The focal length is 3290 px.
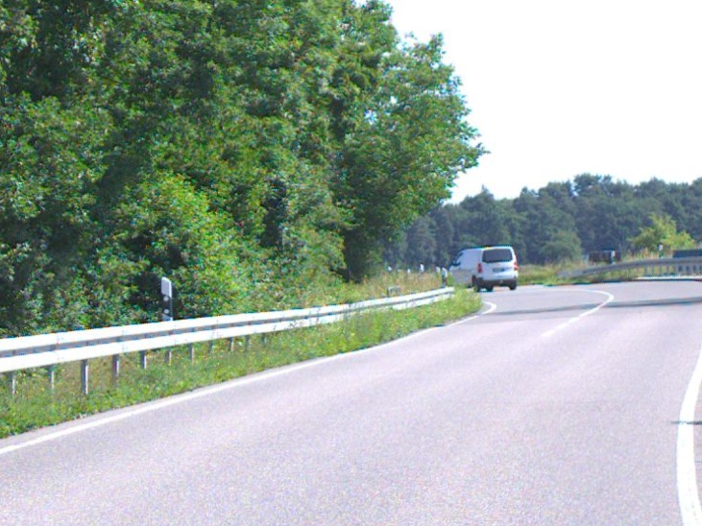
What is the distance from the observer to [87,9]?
36.8 m

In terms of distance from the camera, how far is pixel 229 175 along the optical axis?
6254 centimetres

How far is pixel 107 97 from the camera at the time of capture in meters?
43.7

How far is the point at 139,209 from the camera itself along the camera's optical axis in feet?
164

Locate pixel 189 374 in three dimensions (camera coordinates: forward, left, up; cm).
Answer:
(3690, 181, -125)

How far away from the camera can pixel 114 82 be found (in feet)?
145

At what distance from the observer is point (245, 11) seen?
4755 cm

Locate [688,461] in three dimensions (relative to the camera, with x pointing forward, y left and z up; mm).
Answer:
(23921, -2434, -1422)

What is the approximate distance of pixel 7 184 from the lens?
39.8 metres

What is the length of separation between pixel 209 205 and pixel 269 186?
659 centimetres

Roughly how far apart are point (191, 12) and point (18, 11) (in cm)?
991

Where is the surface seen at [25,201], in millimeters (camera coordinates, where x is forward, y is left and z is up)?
(41370, 4106, 774)

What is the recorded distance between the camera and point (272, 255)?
63.3 m

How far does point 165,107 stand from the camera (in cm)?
5319
